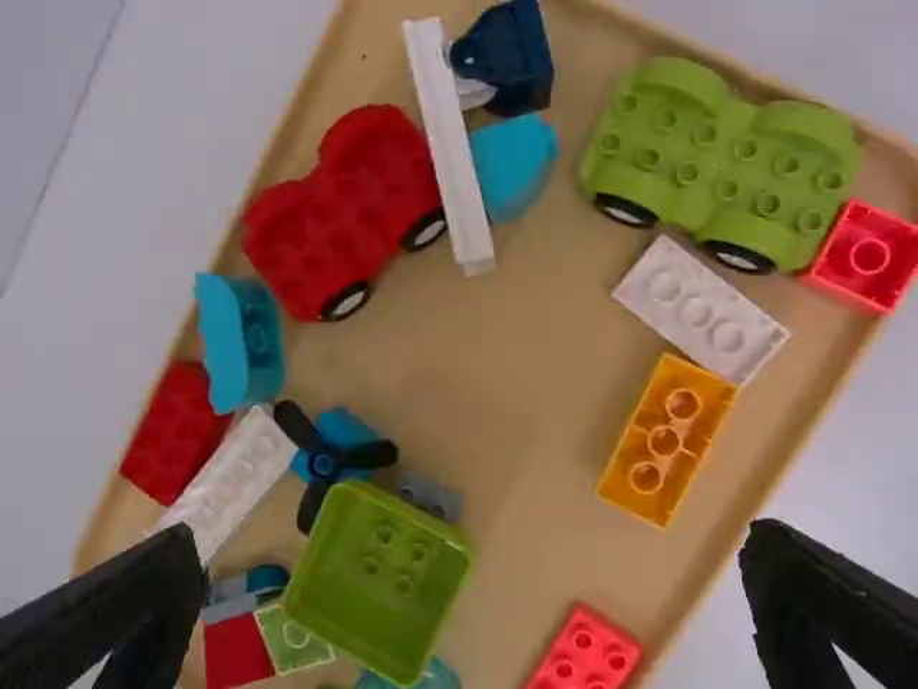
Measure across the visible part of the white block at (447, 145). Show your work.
Real span ≈ 1.4 cm
Edge pixels: (431, 150), (467, 141)
Span in the image = √((467 - 431)² + (150 - 141)²) = 37 px
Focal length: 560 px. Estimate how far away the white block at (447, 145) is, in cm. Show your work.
Distance = focal length × real span / span in the image = 560 × 1.4 / 37 = 21.2 cm
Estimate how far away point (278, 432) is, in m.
0.261
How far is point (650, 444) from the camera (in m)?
0.223
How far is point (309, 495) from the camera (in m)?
0.254
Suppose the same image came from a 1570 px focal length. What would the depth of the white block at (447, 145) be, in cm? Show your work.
Distance = focal length × real span / span in the image = 1570 × 1.4 / 37 = 59.4 cm
